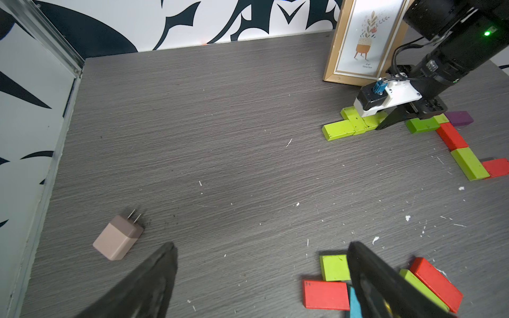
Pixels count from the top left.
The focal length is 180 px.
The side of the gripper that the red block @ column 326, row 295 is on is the right.
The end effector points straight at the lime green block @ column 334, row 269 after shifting 0.108 m right and 0.166 m down.
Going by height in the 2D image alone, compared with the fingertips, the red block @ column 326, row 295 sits lower.
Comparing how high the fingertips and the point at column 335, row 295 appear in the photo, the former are higher.
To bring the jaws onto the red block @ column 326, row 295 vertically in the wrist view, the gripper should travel 0.183 m down.
